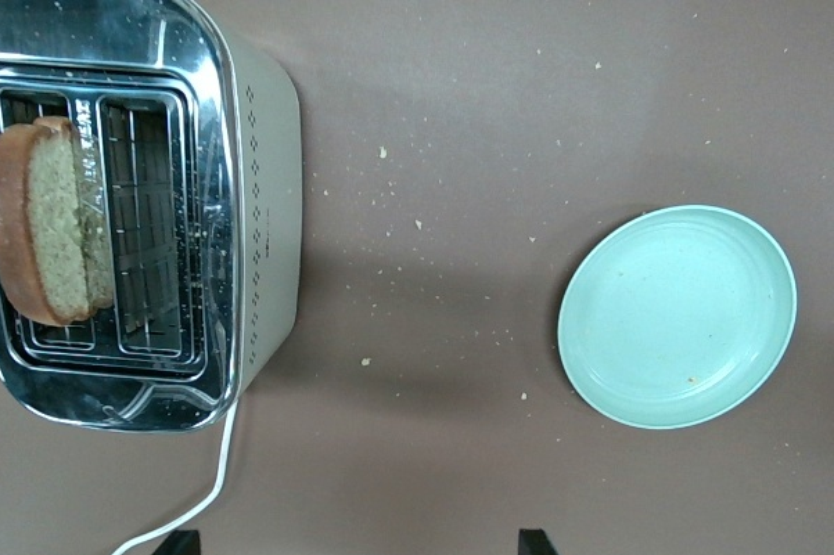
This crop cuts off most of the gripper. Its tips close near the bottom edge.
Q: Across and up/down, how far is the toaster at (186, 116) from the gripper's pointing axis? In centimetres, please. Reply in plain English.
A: The alignment correction needed for the toaster at (186, 116) in the gripper frame is 9.5 centimetres left and 16.4 centimetres up.
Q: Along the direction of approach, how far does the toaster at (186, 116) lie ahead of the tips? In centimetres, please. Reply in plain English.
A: Projected onto the approach axis, the distance from the fingertips to the toaster at (186, 116) comes to 11.9 centimetres.
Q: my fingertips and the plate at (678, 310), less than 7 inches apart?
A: No.
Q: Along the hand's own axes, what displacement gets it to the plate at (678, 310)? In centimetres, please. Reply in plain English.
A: The hand-frame displacement from the fingertips to the plate at (678, 310) is 25.8 centimetres right, 5.9 centimetres up and 31.1 centimetres forward.
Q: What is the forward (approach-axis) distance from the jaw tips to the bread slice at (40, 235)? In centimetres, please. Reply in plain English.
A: Along the gripper's pointing direction, the bread slice at (40, 235) lies ahead of the fingertips by 9.8 centimetres.
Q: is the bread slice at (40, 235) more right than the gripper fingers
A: No.
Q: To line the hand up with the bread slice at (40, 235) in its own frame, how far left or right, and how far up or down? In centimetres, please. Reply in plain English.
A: To line the gripper up with the bread slice at (40, 235) in its own frame, it should move 15.9 centimetres left and 10.3 centimetres up.
